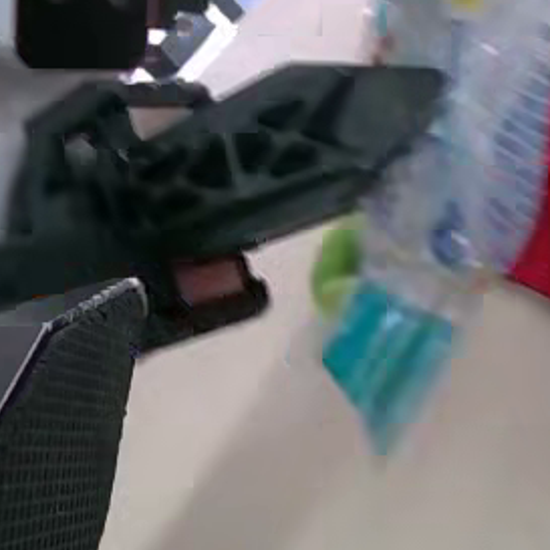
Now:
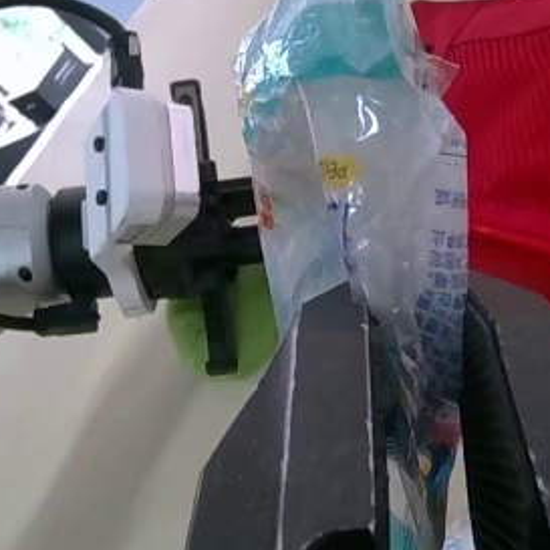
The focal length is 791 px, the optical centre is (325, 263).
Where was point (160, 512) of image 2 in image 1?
[293, 464]
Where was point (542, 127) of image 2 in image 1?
out of view
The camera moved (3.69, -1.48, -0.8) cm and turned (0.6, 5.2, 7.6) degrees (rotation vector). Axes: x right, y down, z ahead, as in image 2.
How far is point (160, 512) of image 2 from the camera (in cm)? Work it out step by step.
Same point in image 1: (293, 464)
Lens distortion: small
With the camera's turn undone = (293, 464) rotated by (-0.6, -5.2, -7.6) degrees = (248, 481)
Shift in x = 248 − 160 = 88 px
Pixels from centre = 248 − 325 = -77 px
Depth = (focal length × move right − pixels from centre × move ahead) ÷ shift = (791 × 3.69 − (-77) × (-0.8)) ÷ 88 = (2918.79 − 61.6) ÷ 88 = 2857.19 ÷ 88 = 32.5 cm
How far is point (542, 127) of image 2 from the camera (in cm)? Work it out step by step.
Same point in image 1: out of view, so can't triangulate
Depth by eye ≈ 29.3 cm
